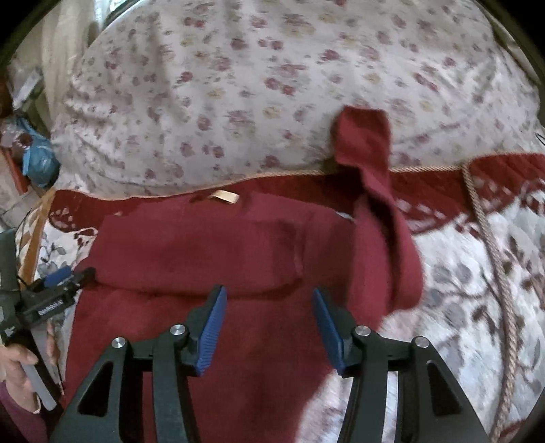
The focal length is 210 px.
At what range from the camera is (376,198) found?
0.18 m

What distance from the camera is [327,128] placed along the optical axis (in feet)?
0.92

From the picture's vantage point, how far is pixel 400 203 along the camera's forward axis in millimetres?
246

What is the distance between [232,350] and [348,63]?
415 millimetres

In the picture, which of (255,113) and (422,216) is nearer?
(422,216)

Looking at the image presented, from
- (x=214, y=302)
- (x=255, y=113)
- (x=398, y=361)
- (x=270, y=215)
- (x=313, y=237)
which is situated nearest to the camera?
(x=398, y=361)

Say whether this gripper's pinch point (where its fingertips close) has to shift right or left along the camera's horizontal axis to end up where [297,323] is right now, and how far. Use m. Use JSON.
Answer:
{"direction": "right", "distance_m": 0.022}

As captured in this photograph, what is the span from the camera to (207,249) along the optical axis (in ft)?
0.80

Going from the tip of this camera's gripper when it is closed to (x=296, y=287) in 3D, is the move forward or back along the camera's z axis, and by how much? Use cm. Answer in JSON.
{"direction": "forward", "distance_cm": 5.3}

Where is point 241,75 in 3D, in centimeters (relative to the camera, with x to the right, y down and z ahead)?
(-4.6, -26.5, 27.3)

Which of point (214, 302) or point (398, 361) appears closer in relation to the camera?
point (398, 361)

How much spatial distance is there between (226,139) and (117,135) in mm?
318

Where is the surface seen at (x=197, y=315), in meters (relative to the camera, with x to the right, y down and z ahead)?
(-0.033, 0.037, 0.087)

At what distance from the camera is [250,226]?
25.4 cm

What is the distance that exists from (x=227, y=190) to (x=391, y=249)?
10.91 inches

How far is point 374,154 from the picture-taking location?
0.864 ft

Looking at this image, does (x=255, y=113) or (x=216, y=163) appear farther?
(x=216, y=163)

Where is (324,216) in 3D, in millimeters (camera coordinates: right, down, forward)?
(61, -21, 225)

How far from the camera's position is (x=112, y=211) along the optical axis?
415mm

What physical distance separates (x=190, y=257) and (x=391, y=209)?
22.1 cm

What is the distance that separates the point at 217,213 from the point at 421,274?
0.25 metres

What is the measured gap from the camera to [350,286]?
0.13 m

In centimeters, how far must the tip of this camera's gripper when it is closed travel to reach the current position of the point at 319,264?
7.6

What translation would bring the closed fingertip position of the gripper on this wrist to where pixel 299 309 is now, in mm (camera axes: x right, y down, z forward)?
(24, 26, 37)

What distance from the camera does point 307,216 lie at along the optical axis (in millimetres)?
241

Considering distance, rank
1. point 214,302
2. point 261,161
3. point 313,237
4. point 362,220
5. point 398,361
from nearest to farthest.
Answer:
point 398,361, point 214,302, point 362,220, point 313,237, point 261,161

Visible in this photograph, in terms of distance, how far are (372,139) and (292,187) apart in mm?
147
